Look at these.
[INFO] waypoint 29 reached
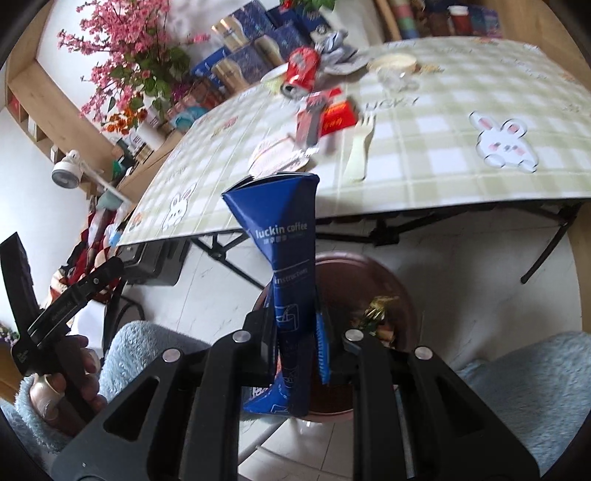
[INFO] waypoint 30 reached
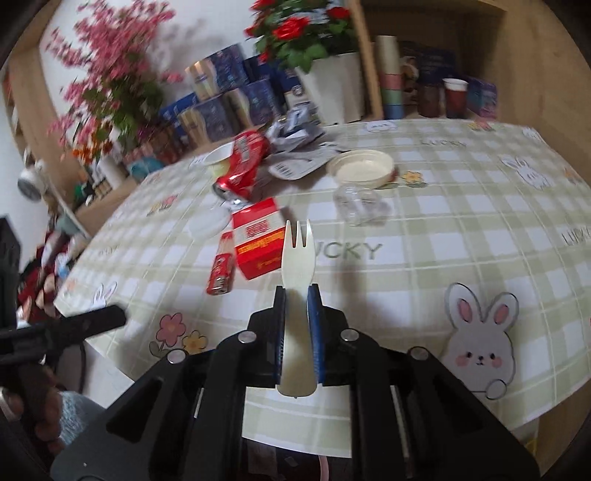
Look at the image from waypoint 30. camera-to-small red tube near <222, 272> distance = 222 millimetres
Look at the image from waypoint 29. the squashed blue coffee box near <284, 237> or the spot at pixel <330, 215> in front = the squashed blue coffee box near <284, 237>
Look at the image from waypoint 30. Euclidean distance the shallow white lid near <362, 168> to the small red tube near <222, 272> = 233 millimetres
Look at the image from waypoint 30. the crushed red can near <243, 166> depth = 283 millimetres
